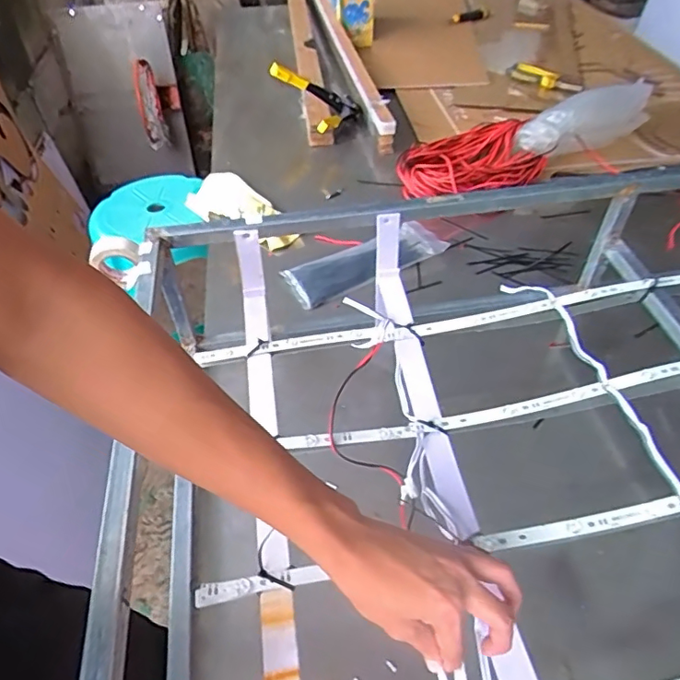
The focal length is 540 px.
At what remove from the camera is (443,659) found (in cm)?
38.1

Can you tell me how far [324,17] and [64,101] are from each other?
135.3 cm

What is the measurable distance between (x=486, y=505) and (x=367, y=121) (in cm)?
91.0

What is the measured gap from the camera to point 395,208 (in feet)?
2.117

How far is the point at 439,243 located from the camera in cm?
90.7

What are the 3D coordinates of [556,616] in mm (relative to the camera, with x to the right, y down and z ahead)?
(211, 269, 523)

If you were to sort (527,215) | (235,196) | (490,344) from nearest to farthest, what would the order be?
(490,344) → (527,215) → (235,196)

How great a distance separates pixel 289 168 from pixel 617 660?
1087 mm

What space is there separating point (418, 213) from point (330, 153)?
0.648m

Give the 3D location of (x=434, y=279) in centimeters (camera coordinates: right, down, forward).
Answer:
(15.4, -9.9, 87.9)

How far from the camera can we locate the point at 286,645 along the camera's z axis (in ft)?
1.382

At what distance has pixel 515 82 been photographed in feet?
4.508

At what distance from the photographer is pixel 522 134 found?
40.66 inches

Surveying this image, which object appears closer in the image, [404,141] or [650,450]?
[650,450]

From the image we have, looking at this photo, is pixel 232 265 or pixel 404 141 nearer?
pixel 232 265

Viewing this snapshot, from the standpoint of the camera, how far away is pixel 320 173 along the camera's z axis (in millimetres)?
1199

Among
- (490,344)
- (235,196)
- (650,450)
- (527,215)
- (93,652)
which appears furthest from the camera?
(235,196)

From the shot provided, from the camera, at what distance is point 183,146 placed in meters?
2.660

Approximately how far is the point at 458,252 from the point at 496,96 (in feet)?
2.284

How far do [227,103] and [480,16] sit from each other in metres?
0.976

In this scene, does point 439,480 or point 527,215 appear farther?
point 527,215

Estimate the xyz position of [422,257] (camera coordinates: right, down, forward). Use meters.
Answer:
(0.138, -0.138, 0.900)

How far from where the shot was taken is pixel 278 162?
49.77 inches
